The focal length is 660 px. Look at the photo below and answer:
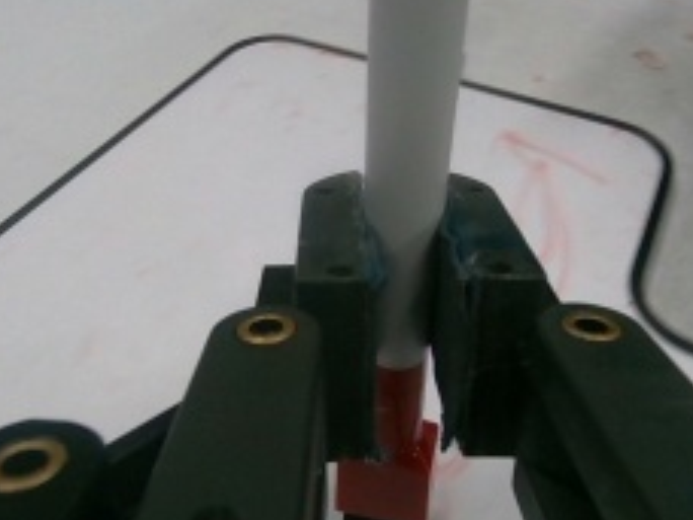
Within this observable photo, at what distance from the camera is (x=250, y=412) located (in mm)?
57

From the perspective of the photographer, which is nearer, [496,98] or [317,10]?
[496,98]

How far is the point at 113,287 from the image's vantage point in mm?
168

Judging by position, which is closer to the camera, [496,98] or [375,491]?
[375,491]

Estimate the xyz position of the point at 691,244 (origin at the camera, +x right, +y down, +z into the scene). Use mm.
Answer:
(95, -4, 179)

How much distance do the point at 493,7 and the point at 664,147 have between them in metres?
0.11

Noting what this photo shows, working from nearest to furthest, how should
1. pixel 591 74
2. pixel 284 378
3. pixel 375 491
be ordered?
pixel 284 378 → pixel 375 491 → pixel 591 74

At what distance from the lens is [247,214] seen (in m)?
0.19

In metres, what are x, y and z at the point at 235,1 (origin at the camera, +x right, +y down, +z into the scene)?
(-0.048, -0.112, 0.289)

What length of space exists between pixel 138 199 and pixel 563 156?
0.13 metres

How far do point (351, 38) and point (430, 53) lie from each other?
202 mm

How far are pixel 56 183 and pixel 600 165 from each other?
164mm

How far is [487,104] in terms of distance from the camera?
222 millimetres

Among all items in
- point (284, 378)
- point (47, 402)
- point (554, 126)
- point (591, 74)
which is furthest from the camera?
point (591, 74)

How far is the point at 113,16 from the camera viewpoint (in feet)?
0.92

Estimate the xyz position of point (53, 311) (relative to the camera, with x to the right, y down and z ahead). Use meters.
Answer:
(-0.072, 0.013, 0.163)

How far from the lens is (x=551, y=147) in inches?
8.08

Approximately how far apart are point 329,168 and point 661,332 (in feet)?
0.34

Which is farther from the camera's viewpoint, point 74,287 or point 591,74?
point 591,74

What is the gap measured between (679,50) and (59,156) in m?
0.23

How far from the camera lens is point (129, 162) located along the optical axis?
0.20 metres

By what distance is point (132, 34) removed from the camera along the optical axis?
0.27 meters

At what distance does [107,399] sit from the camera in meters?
0.14
